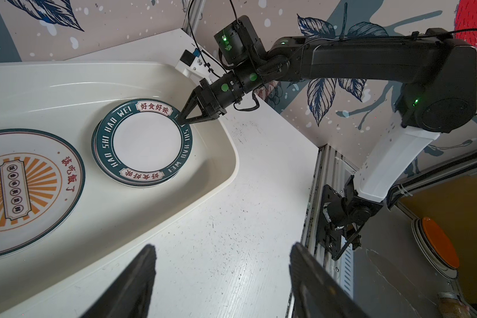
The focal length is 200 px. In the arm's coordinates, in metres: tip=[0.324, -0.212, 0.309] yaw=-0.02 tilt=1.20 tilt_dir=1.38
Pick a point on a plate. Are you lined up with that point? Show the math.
Plate: at (16, 171)
Going straight down, the gripper lands at: (143, 297)
Offset right in the picture ≈ -0.223 m
Offset up in the picture ≈ 0.139 m
Picture right, in the arm's axes = (cos(yaw), sin(yaw)) = (cos(-0.02), sin(-0.02)) = (1.000, -0.020)
Picture up, in the arm's axes = (-sin(yaw), cos(yaw)) = (0.020, 1.000)
Move = offset right * picture right + offset up * picture up = -0.223 * (1.000, -0.020) + 0.139 * (0.020, 1.000) = (-0.220, 0.143) m
Target = tip + move = (0.324, -0.212) + (-0.220, 0.143) = (0.104, -0.069) m
Distance to move = sqrt((-0.220)^2 + 0.143^2) = 0.262 m
Lined up (within 0.02 m)? 0.262 >= 0.02, so no
